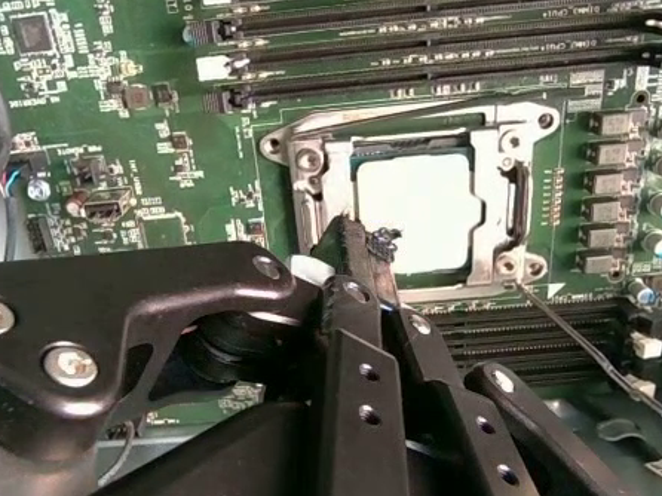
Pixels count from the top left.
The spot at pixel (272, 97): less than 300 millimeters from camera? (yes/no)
Yes
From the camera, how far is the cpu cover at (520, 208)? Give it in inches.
Depth: 8.5 inches.
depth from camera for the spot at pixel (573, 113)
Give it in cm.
The spot at pixel (573, 113) sits about 20.6 centimeters away.
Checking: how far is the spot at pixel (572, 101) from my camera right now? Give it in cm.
The depth is 20.5 centimeters.
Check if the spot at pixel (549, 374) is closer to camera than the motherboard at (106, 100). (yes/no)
No
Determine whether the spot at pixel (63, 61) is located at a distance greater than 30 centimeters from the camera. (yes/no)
No
